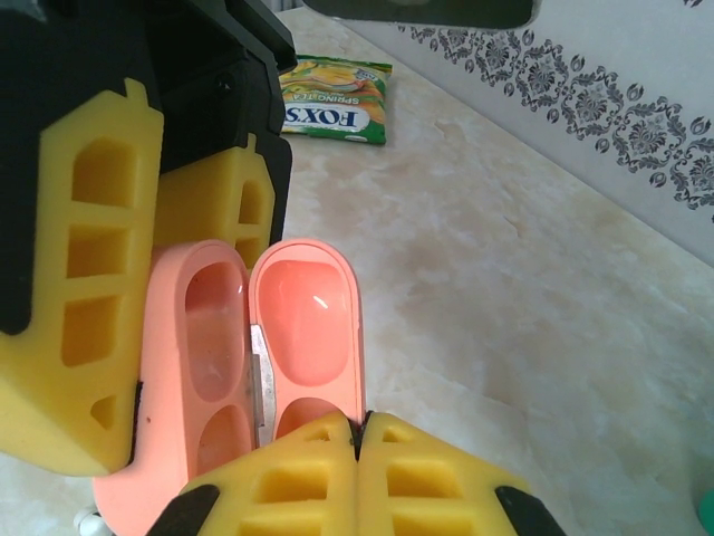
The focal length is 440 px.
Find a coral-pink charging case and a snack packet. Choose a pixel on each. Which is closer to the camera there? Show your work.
Coral-pink charging case: at (212, 396), depth ≈ 8.0 cm
Snack packet: at (333, 95), depth ≈ 47.8 cm
Comparison: 8.0 < 47.8
Answer: coral-pink charging case
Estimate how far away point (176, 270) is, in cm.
7.3
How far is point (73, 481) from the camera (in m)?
0.25
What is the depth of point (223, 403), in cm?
8.2
